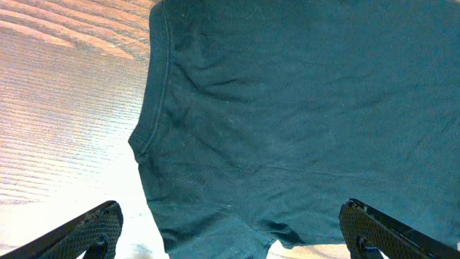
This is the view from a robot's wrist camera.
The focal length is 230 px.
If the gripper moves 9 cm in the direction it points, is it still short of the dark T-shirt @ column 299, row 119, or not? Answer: yes
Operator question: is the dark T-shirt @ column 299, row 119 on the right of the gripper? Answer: yes
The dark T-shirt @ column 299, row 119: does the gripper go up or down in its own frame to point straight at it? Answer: down
